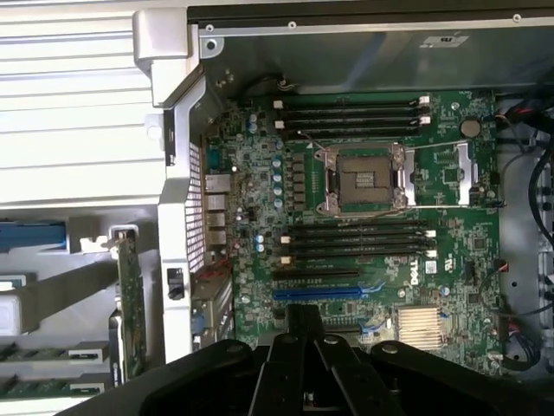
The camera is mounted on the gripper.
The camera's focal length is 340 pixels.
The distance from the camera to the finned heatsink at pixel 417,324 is 35.5 centimetres.
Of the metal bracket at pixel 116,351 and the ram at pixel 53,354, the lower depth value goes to the metal bracket.
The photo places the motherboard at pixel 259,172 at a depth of 35.6 centimetres.
